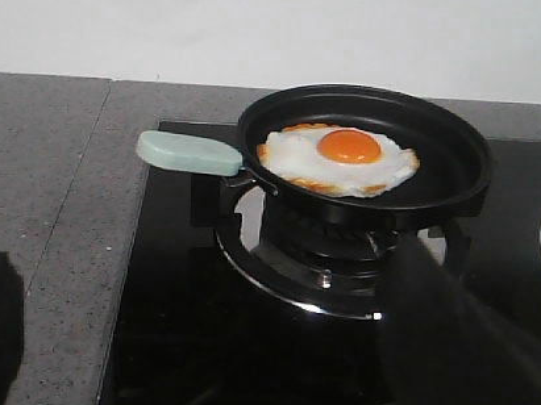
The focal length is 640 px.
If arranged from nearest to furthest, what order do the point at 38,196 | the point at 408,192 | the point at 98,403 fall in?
1. the point at 98,403
2. the point at 408,192
3. the point at 38,196

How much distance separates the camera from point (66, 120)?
602mm

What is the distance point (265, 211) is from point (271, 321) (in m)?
0.090

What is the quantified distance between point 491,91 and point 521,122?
54 mm

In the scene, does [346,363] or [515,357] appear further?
[346,363]

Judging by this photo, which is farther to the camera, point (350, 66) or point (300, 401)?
point (350, 66)

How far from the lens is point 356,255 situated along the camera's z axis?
1.398 ft

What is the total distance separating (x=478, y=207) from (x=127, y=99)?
15.27 inches

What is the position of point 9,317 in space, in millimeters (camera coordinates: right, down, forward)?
(-42, 18, 103)

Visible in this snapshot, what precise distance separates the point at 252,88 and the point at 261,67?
26 mm

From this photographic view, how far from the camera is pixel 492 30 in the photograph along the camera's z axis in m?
0.686

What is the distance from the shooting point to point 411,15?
26.39 inches

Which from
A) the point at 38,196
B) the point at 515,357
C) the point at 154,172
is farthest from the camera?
the point at 154,172

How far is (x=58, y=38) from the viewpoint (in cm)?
66.1

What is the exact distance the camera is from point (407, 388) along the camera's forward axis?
0.358 feet

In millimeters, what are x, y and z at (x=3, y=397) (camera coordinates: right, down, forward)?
(-42, 31, 102)

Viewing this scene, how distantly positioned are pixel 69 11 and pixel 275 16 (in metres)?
0.215

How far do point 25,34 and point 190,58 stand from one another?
176 millimetres

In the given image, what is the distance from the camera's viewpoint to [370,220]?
37.4cm

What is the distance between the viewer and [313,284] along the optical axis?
422 millimetres

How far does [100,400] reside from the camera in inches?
13.53

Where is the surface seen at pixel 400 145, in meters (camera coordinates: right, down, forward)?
(0.096, -0.043, 0.486)

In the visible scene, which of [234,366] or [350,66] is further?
[350,66]
